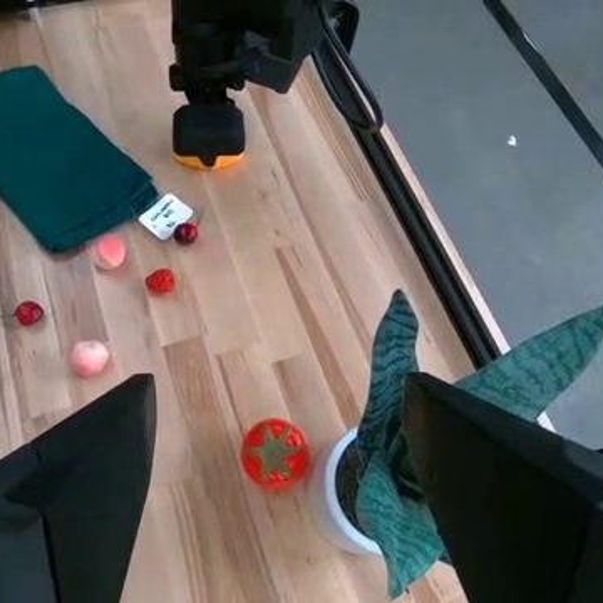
If the tomato located at [275, 454] were spun around to face directly toward the small white tag located at [166, 215], which side of the picture would it be facing, left or right?
left
If the tomato located at [275, 454] and the small white tag located at [166, 215] got mixed up and traded places, where would the tomato located at [275, 454] sit relative to the small white tag located at [166, 215] afterward, right or left?
left
Reading the picture downward from its upper edge, which comes last, the tomato located at [275, 454] or the small white tag located at [166, 215]?
the tomato
